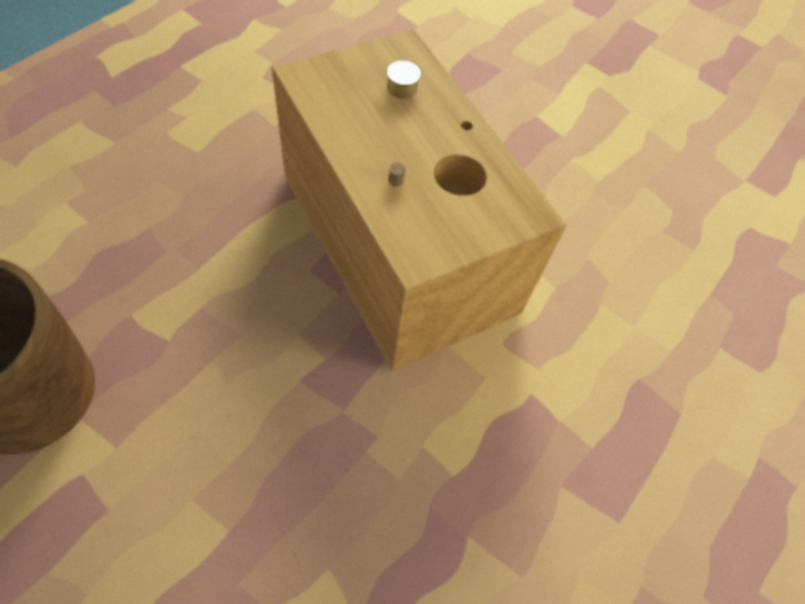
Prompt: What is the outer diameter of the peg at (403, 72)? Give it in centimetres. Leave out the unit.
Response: 1.3

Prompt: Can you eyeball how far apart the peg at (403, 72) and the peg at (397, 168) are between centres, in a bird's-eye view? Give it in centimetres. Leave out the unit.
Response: 5.2

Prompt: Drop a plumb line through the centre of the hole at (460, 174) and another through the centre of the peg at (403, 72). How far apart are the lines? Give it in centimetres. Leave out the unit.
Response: 5.3

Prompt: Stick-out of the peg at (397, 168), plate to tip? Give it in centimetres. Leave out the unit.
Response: 0.7

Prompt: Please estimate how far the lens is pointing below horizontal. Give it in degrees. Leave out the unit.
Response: 60

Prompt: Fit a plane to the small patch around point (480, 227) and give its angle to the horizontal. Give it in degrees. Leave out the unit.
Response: 0

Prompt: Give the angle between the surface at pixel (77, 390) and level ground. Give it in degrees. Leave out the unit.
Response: 86

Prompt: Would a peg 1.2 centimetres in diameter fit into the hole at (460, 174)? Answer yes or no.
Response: yes

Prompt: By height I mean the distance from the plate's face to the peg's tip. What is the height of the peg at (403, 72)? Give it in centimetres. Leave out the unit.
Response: 0.8

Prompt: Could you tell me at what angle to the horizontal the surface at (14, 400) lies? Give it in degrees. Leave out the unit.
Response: 89

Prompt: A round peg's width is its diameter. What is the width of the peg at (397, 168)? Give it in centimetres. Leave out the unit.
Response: 0.6

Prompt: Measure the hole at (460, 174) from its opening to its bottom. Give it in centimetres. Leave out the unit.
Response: 1.6

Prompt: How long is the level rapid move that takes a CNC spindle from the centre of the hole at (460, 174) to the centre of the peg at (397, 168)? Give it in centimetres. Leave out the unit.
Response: 2.6

